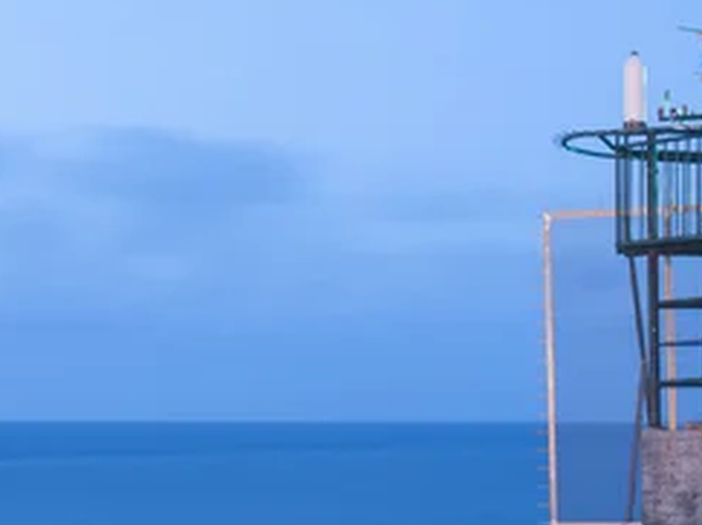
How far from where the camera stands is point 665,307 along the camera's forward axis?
1589cm

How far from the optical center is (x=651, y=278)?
15.9m

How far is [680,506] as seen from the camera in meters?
14.5

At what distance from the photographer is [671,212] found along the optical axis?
15.4 meters

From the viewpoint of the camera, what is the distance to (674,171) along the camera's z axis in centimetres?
1537

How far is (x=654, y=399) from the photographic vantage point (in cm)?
1581

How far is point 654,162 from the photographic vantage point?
15.3 metres

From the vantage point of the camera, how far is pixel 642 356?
16136 mm
